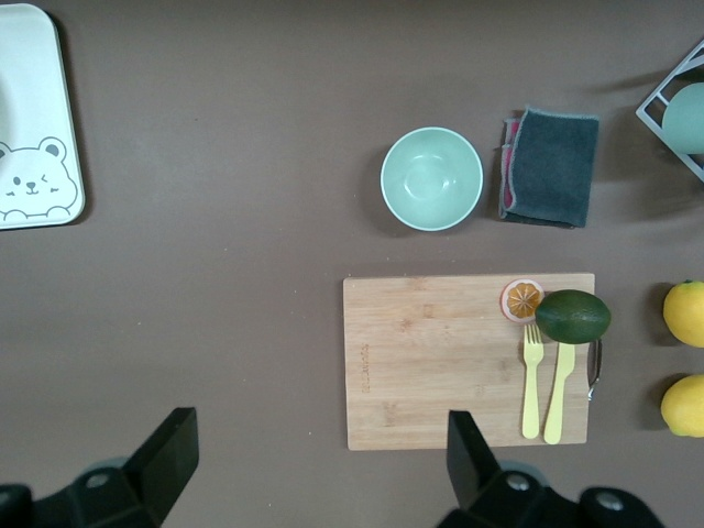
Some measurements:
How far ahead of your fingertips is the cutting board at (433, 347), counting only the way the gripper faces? 38.9 cm
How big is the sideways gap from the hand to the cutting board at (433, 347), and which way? 11.9 cm right
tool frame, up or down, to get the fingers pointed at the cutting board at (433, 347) down
